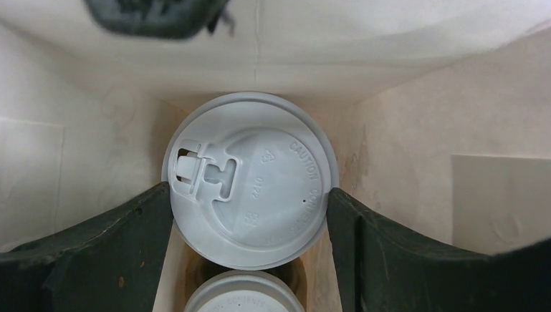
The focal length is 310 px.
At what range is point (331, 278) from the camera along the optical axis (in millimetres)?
175

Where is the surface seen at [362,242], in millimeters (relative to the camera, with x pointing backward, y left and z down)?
(-95, -26, 26)

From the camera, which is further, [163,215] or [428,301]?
[163,215]

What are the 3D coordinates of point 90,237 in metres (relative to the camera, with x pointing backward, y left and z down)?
(-0.080, 0.050, 0.022)

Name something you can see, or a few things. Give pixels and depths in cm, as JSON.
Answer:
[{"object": "white lid", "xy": [251, 184], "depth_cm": 14.5}]

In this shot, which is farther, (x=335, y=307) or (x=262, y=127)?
(x=335, y=307)

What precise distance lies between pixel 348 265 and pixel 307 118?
66 millimetres

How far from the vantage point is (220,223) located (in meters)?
0.144

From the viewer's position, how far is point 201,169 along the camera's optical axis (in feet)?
0.456

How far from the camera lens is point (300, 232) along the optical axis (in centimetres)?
14.4

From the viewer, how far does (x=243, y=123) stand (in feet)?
0.458

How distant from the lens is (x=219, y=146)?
14.0 cm

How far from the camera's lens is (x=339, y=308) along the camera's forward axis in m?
0.166

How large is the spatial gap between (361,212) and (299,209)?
0.044m

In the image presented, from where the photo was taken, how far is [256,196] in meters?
0.145

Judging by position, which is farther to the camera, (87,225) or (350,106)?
(350,106)

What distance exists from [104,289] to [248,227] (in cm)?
7.2

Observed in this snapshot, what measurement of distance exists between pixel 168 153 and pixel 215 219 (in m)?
0.037
